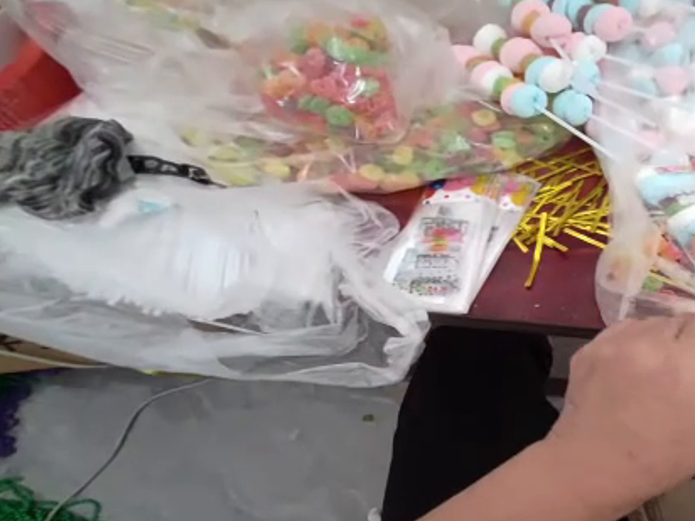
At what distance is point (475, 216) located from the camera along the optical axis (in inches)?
14.72

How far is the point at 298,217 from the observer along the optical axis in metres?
0.404

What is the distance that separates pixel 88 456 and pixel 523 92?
3.830 ft

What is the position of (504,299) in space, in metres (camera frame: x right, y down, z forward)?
(0.100, 0.033, 0.341)

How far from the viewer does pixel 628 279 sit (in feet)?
0.899

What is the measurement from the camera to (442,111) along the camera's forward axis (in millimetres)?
386

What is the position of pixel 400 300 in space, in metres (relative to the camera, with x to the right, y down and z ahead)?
(0.030, 0.031, 0.321)

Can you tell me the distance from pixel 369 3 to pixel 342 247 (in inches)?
7.84

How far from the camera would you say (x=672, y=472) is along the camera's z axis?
17.0 centimetres

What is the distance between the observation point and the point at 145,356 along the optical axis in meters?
0.364

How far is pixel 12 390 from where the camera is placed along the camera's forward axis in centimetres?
131.7

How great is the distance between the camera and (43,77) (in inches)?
20.29

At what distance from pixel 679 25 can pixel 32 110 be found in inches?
18.91

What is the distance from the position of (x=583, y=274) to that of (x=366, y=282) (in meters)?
0.140

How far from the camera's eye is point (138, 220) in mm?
443

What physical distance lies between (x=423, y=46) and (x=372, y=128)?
0.078 metres

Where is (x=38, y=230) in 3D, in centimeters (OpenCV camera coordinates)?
(-17.5, -2.1, 41.8)
